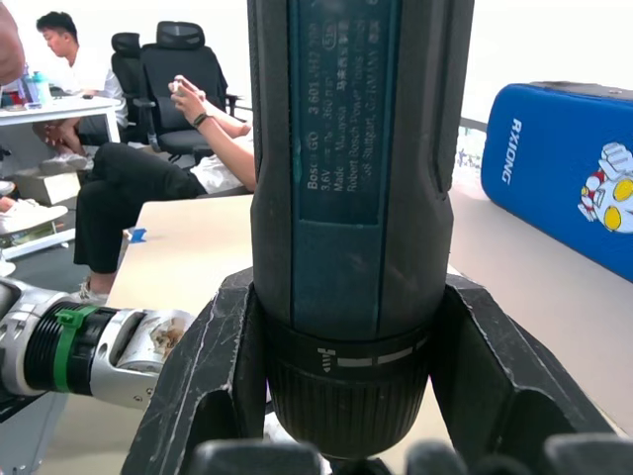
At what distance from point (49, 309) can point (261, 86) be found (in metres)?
0.251

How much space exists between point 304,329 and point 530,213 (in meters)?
0.579

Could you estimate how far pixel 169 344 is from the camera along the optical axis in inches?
9.12

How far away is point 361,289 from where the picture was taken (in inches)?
2.47

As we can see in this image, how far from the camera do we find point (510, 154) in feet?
1.899

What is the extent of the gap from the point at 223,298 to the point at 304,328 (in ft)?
0.054

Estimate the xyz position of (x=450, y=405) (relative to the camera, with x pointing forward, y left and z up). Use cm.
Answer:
(7.4, -2.6, -3.2)

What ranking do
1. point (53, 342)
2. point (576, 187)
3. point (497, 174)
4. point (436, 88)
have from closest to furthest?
point (436, 88) → point (53, 342) → point (576, 187) → point (497, 174)

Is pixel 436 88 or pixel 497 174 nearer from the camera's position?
pixel 436 88

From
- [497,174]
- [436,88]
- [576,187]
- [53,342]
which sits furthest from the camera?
[497,174]

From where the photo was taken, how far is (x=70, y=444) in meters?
0.264

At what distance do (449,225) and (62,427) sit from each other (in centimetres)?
32.1

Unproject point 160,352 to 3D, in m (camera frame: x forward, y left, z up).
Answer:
(0.227, 0.091, -0.068)

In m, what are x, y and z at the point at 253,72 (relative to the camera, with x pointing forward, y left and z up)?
(0.062, 0.010, 0.026)

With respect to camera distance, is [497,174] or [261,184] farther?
[497,174]

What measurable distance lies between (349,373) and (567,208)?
1.770 ft

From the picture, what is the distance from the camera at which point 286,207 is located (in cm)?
6.2

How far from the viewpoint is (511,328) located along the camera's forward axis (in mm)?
64

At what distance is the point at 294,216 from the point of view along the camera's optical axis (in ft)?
0.204

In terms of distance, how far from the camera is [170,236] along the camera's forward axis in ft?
1.705

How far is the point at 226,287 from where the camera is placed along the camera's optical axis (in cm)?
7.6

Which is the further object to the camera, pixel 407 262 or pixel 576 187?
pixel 576 187
